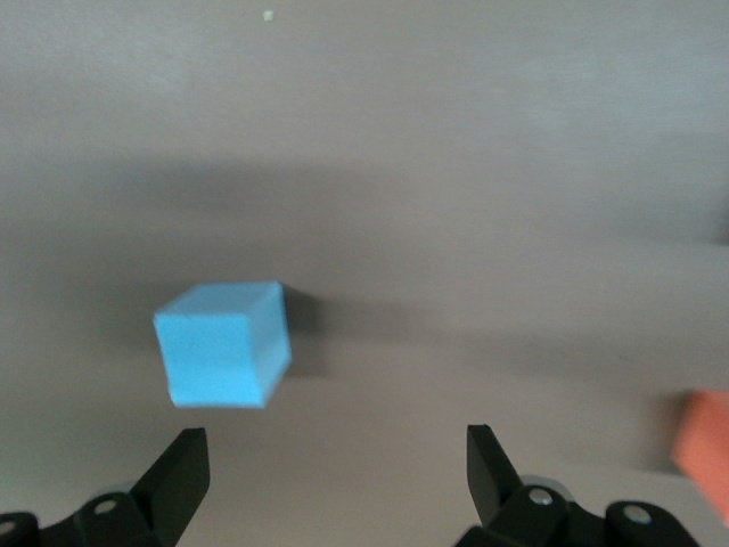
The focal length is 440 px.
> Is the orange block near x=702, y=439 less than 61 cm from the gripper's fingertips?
Yes.
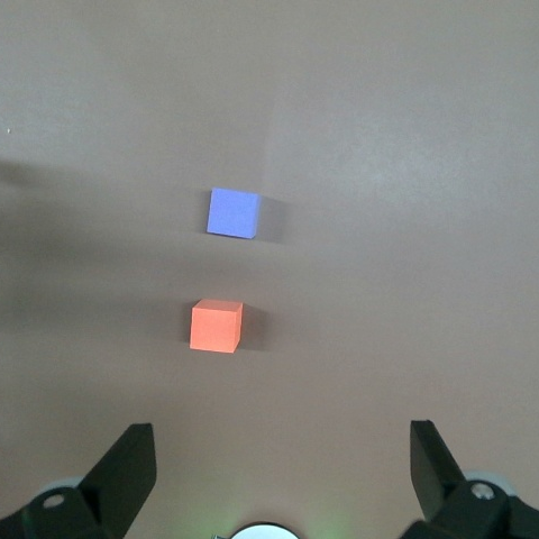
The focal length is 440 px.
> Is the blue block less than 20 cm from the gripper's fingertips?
No.
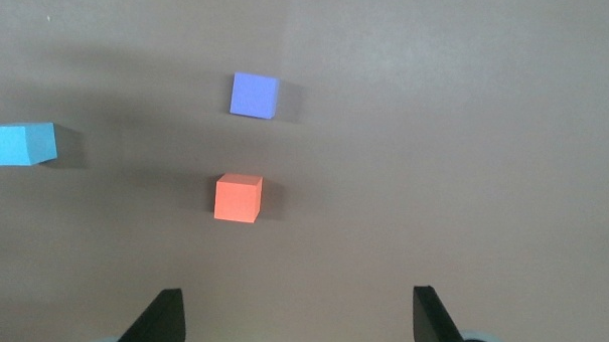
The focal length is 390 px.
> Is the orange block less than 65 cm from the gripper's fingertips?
Yes.
